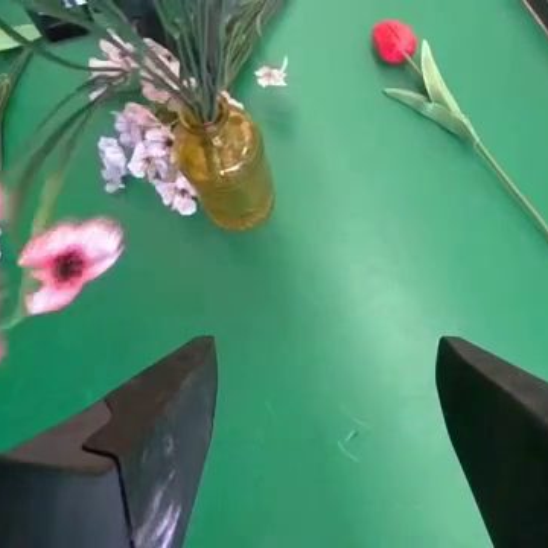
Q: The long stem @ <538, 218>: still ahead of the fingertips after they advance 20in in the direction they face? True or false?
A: false
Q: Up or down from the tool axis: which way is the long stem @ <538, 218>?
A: down
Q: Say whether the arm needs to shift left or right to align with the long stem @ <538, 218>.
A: right
